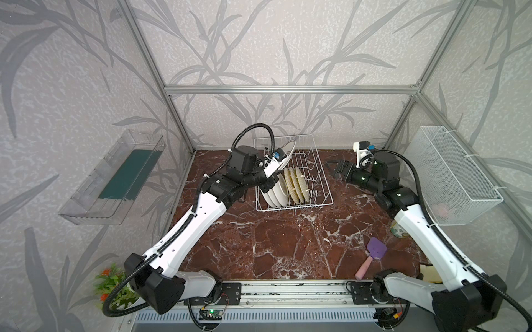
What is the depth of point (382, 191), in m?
0.567
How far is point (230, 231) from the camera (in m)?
0.911
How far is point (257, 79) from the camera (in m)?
0.949
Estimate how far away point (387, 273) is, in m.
0.661
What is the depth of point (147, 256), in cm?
40.3
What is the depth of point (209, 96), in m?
1.008
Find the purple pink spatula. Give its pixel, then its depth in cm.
(375, 248), 83.8 cm
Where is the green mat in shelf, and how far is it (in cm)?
(140, 165), 66.8 cm
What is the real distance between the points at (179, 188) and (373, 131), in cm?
114.4
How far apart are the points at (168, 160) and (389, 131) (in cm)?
122.7
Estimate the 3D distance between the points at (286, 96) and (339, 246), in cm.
74.1
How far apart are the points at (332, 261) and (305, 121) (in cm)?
71.3
